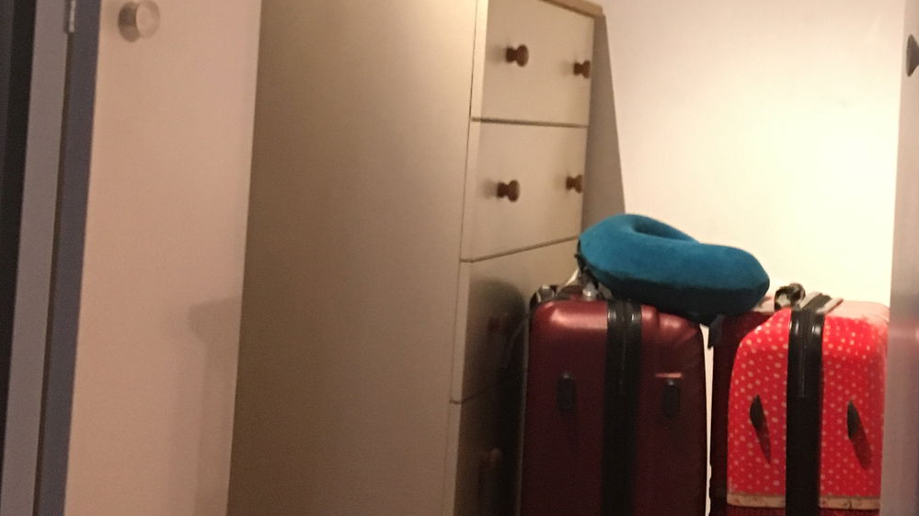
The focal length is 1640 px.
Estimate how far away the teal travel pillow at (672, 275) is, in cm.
260.3
